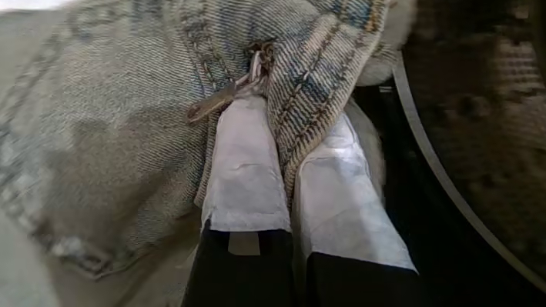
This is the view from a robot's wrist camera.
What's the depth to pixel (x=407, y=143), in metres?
0.38 m

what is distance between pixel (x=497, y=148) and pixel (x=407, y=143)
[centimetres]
19 cm

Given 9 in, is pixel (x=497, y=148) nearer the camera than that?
nope

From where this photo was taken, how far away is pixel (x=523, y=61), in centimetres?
57 cm

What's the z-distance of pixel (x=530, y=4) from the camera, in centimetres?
59 cm

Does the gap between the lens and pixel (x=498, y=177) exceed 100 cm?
nope

